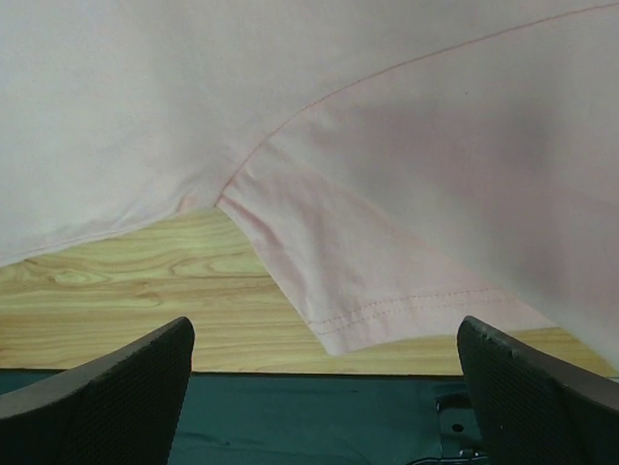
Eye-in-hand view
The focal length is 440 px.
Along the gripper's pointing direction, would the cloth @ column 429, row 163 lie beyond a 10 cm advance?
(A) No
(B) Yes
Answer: (A)
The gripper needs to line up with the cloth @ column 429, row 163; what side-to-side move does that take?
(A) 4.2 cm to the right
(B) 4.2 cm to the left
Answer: (A)
